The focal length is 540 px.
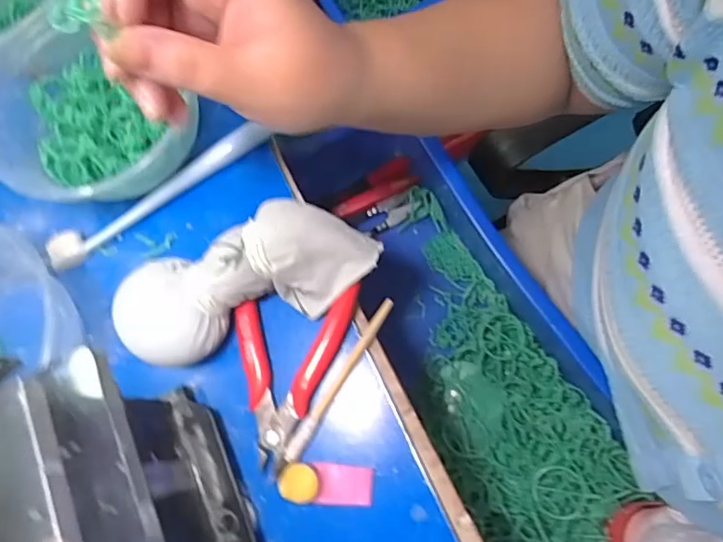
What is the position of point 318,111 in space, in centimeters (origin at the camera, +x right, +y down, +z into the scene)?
(-1.9, -6.9, 23.1)

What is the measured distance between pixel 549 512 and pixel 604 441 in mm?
66

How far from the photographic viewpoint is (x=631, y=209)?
0.261 meters

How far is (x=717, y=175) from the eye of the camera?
21.5 centimetres

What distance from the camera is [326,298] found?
12.24 inches

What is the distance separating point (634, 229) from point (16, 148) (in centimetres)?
35.3

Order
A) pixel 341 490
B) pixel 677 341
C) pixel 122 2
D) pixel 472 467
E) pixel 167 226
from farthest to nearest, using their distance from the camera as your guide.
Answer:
pixel 472 467
pixel 167 226
pixel 341 490
pixel 677 341
pixel 122 2

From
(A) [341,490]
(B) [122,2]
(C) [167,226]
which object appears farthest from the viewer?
(C) [167,226]

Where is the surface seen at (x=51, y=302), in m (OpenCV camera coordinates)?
(-0.201, 0.020, 0.349)

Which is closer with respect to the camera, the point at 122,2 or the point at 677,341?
the point at 122,2

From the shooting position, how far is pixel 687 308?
234 mm

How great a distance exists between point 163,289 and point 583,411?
12.32 inches

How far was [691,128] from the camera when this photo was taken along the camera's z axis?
21.9cm

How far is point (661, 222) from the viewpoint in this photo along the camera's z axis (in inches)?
9.48

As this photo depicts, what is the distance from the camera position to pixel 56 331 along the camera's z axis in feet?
1.130

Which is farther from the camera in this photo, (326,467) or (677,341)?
(326,467)

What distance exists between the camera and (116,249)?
35.2 centimetres

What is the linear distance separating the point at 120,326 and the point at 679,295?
0.914 feet

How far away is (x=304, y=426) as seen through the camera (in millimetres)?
299

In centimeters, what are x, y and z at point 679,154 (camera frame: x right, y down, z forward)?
(13.4, -4.9, 22.6)

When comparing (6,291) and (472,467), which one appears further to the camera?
(472,467)

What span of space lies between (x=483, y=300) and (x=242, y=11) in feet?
1.035

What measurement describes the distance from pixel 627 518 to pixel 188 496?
297mm
